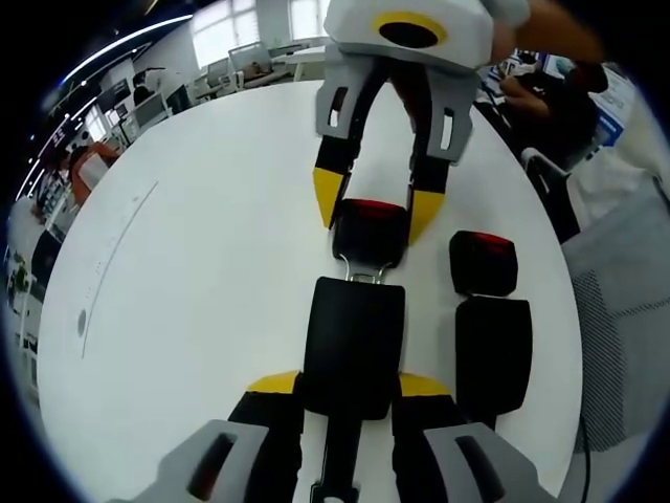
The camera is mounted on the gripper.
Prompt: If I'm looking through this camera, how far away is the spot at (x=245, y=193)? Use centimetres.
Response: 20.1

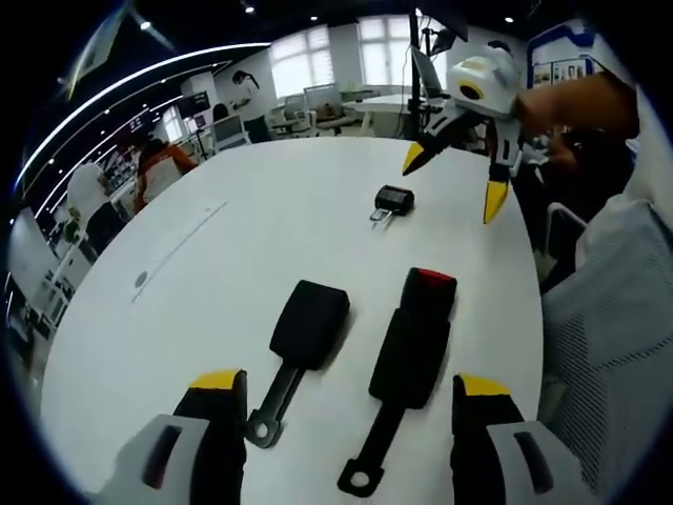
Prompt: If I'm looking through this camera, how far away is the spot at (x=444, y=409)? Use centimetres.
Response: 13.8

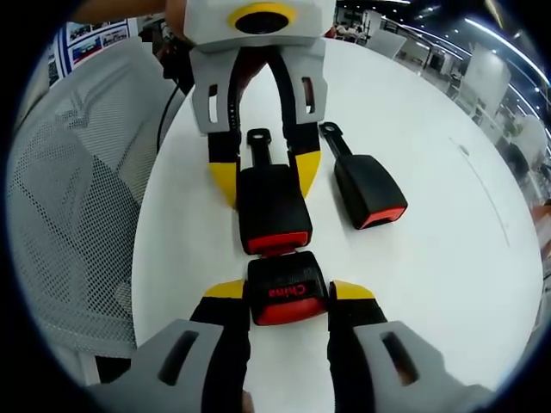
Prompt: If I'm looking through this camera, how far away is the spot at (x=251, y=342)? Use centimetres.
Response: 10.6

